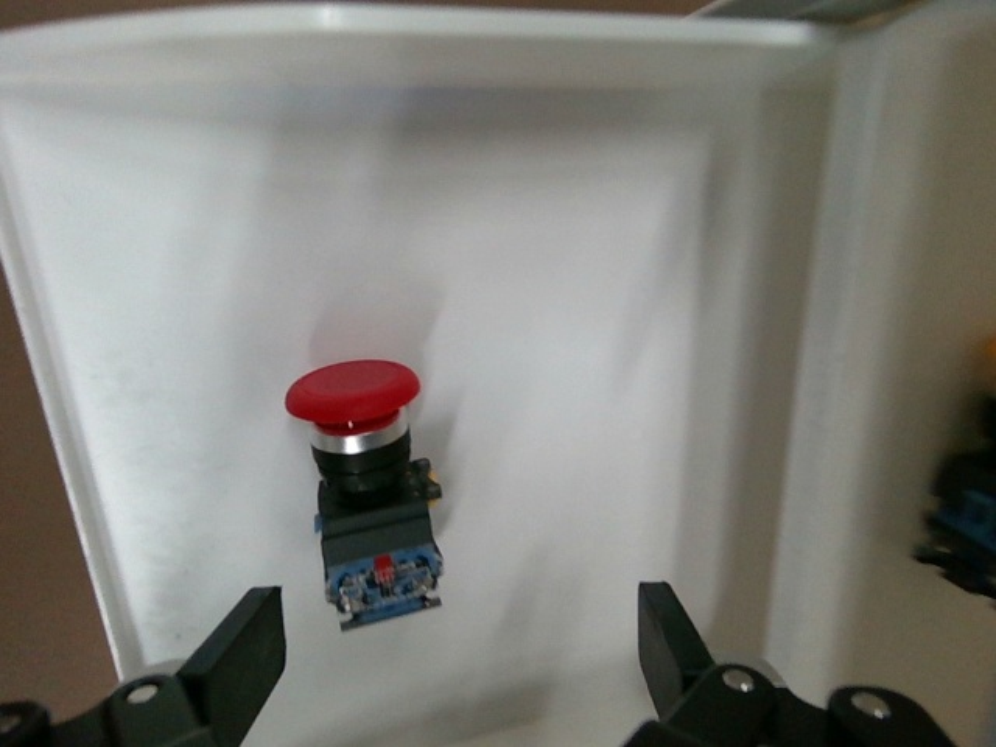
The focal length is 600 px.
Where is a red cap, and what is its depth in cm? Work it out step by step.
Location: (354, 396)
Edges: (285, 404), (420, 389)
Size in pixels = √((420 - 285)² + (404 - 389)²) = 136 px
Real size ≈ 4.1 cm
Distance = focal length × real size / size in pixels = 600 × 4.1 / 136 = 18.1 cm
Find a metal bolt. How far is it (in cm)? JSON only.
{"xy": [869, 704], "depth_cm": 9.5}
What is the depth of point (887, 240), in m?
0.25
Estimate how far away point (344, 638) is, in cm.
24.4
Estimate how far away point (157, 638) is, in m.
0.22
